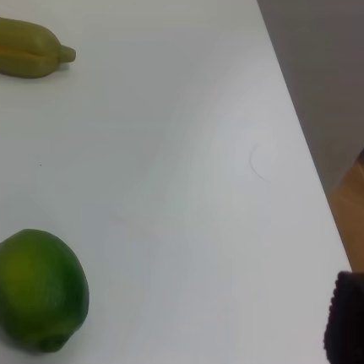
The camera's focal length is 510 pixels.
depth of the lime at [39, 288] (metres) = 0.319
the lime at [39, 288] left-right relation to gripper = left
